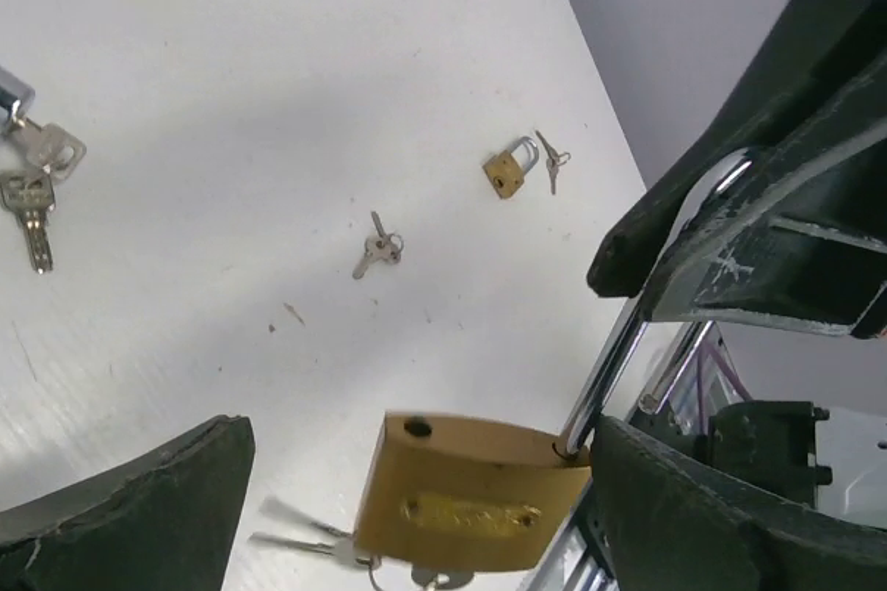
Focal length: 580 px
Under the rule 'ignore the key at pixel (27,194) unless it is the farther of it and the brass padlock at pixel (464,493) from the lens', is the key at pixel (27,194) ignored? Answer in JSON.
Answer:
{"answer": "no"}
Trimming the image from the top edge downward, which of the key at pixel (27,194) or the brass padlock stays visible longer? Answer in JSON.
Answer:
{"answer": "the brass padlock"}
Panning which way, left or right, would carry the key at pixel (27,194) out of view before it ever reaches the centre? Answer in JSON.
Answer:
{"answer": "right"}
Towing the key at pixel (27,194) and the brass padlock away from the lens together, is the key at pixel (27,194) the trailing one? Answer in JSON.
Answer:
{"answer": "no"}
Which way should a wrist camera swing, right or left, to re-center its view from the key at pixel (27,194) to the brass padlock? Answer in JSON.
Answer:
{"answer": "right"}
